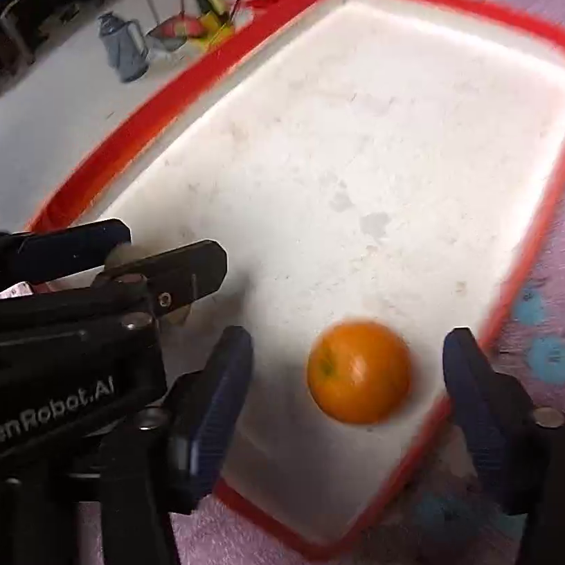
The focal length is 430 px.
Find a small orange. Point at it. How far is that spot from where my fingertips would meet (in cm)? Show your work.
Where the fingertips would meet: at (348, 343), depth: about 12.9 cm
Small orange: at (359, 366), depth: about 12.9 cm
Forward = object depth - fingertip depth = 12.9 - 12.9 = 0.0 cm
Right of the fingertips: about 0.3 cm
Down from the fingertips: about 0.8 cm
Straight-line distance = sqrt(forward^2 + right^2 + down^2) = sqrt(0.0^2 + 0.3^2 + 0.8^2) = 0.9 cm
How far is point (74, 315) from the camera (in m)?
0.080
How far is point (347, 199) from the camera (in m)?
0.200
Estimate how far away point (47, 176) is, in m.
1.538
